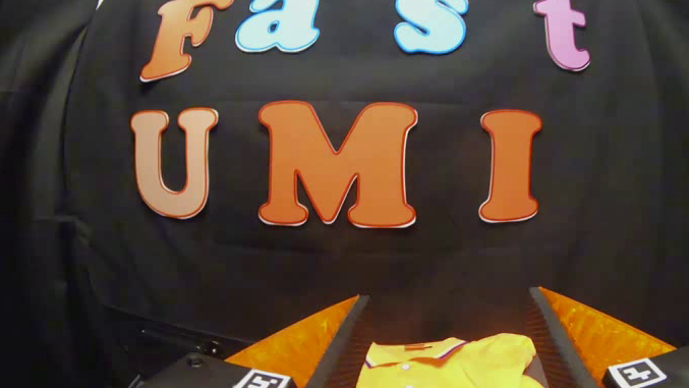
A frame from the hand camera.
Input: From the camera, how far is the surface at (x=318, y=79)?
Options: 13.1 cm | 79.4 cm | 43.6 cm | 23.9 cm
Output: 79.4 cm
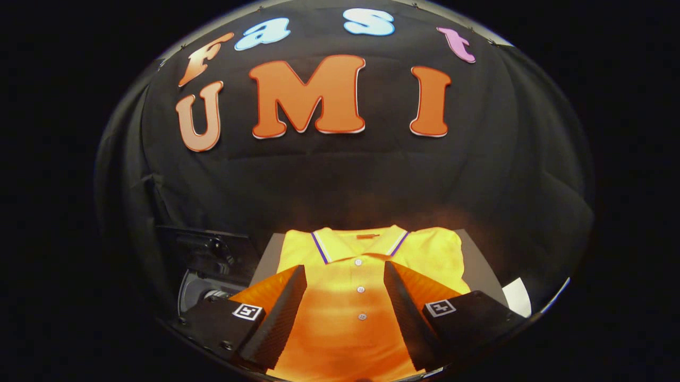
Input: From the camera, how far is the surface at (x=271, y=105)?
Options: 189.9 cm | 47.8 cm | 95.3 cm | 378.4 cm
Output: 47.8 cm
